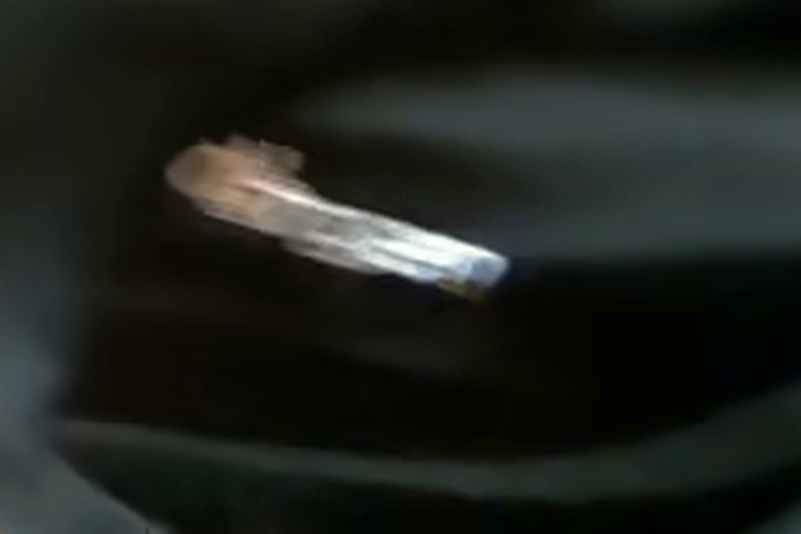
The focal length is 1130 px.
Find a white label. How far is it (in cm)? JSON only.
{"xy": [331, 216], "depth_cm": 16.0}
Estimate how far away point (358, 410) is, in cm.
18.2
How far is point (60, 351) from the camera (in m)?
0.178
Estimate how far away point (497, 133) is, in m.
0.145
